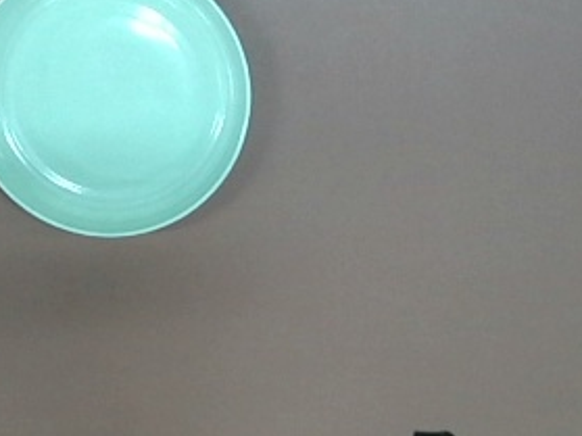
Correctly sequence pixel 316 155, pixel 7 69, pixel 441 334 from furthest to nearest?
1. pixel 441 334
2. pixel 316 155
3. pixel 7 69

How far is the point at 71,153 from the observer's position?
22.65 inches

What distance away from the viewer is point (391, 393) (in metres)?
0.644

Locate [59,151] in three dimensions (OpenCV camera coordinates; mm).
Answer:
(-168, -49, 574)

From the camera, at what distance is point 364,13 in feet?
1.896

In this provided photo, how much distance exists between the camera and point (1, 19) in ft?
1.753

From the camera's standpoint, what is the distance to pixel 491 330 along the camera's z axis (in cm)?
64.0

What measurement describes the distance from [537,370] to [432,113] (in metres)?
0.219

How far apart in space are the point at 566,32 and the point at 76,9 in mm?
355

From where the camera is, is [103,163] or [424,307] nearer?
[103,163]

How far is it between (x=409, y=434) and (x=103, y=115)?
0.342 metres

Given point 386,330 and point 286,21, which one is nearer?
point 286,21

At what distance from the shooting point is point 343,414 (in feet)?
2.113

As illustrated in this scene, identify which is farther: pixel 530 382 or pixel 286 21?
pixel 530 382

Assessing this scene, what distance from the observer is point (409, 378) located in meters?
0.643

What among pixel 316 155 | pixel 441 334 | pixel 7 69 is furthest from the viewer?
pixel 441 334

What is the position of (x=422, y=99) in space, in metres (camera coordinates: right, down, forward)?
(0.095, -0.088, 0.596)

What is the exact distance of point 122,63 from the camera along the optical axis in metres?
0.565

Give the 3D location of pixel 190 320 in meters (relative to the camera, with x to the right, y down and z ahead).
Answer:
(-0.077, 0.077, 0.616)

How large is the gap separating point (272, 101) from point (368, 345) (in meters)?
0.201

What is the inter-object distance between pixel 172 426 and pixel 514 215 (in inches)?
12.08

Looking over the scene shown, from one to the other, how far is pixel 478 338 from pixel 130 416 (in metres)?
0.275

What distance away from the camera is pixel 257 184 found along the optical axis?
59.8cm
